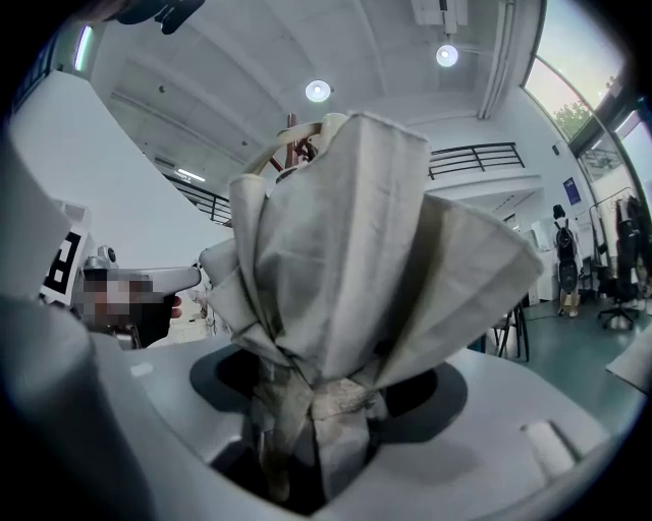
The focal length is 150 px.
[INFO] depth reading for pixel 189,299: 1.59 m
[INFO] pixel 210,206 → pixel 411,123 length: 5.85 m
[INFO] pixel 210,206 depth: 3.55 m
[INFO] pixel 290,160 z distance from camera: 0.39 m
[INFO] spatial distance pixel 290,160 to pixel 189,299: 2.24 m
